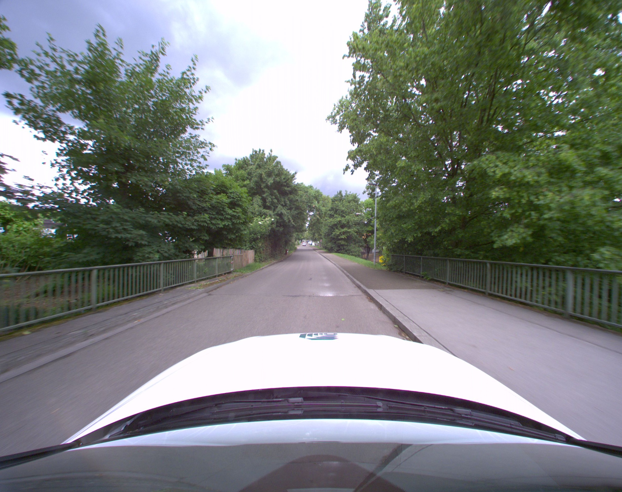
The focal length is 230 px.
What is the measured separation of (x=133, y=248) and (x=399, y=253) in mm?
12973

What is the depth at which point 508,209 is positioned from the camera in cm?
572

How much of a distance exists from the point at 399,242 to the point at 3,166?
14.4m

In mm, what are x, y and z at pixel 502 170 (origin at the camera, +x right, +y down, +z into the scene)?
(4368, -1694, 5420)

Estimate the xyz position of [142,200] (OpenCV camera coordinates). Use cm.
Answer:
(-693, -173, 933)

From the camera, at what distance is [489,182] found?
19.4 feet

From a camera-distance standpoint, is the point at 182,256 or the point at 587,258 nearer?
the point at 587,258

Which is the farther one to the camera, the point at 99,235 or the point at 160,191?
the point at 160,191

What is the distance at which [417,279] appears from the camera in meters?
9.86

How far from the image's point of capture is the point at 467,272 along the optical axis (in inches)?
293

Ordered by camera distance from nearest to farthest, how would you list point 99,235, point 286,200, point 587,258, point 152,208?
point 587,258 < point 99,235 < point 152,208 < point 286,200

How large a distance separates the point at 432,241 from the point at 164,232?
12.1 meters

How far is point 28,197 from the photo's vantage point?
4125mm

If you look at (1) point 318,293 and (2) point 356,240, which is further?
(2) point 356,240

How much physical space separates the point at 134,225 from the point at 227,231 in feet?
14.5

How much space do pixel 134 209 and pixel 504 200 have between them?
12.2 metres

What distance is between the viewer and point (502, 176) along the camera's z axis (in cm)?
571

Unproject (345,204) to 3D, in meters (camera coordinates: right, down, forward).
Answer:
(5.68, -7.34, 43.37)

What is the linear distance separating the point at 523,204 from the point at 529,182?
1.76 ft

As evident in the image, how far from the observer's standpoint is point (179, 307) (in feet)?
19.9

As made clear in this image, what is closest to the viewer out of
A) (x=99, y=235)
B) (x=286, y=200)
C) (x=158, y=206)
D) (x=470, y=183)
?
(x=470, y=183)

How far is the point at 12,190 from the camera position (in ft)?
13.6

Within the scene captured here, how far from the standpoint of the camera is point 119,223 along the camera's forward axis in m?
7.66
